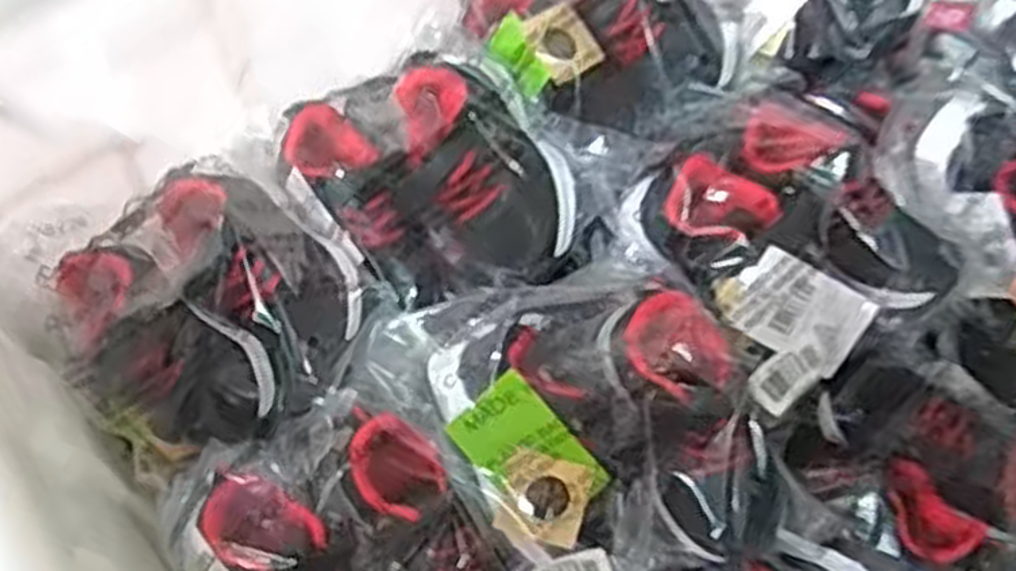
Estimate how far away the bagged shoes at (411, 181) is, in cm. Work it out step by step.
Endpoints: (349, 88), (533, 285)
Actual span ~ 16.9 cm
Span in the image = sqrt((533 - 349)**2 + (285 - 88)**2) = 270 px
Focal length ~ 1050 px
Depth = focal length * actual span / span in the image = 1050 * 16.9 / 270 = 65.7 cm
